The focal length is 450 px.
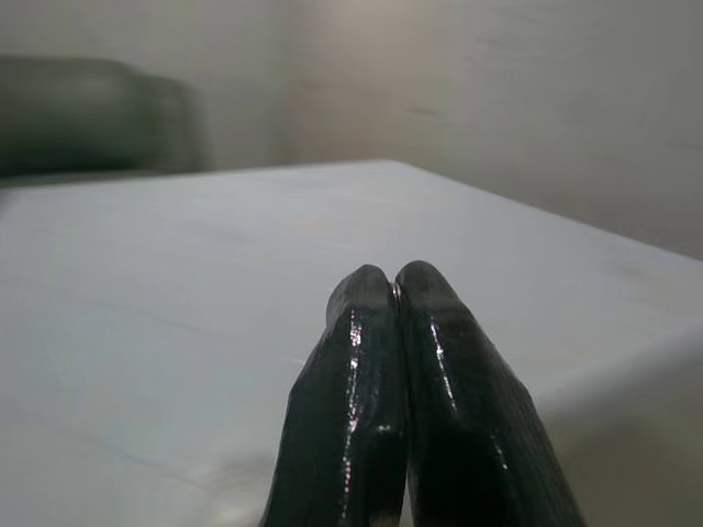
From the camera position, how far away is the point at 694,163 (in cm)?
76.4

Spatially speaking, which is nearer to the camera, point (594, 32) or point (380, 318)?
point (380, 318)

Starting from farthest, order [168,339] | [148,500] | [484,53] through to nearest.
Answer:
[484,53], [168,339], [148,500]

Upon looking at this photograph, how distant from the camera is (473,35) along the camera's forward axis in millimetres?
915

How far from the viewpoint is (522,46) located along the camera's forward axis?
0.83 metres

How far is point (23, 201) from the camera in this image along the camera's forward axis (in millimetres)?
805

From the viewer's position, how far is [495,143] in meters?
0.92

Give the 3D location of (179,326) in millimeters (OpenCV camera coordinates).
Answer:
(-137, 52, 351)

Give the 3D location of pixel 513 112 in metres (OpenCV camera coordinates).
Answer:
(0.319, -0.292, 0.867)

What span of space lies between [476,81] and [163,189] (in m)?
0.68

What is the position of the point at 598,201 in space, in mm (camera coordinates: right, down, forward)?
(451, -109, 805)

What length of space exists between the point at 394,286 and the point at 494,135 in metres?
0.91

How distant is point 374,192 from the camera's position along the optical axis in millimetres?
820

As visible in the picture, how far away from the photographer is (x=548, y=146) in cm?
82.7

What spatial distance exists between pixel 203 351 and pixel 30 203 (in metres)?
0.70

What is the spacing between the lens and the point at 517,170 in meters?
0.88

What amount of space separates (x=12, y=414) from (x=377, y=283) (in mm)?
272

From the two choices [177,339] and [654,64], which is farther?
[654,64]

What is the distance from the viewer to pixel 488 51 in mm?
892

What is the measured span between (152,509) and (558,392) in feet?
0.87

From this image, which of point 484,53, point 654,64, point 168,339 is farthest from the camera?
point 484,53

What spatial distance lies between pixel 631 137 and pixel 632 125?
0.82 inches

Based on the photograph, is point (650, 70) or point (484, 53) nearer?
point (650, 70)
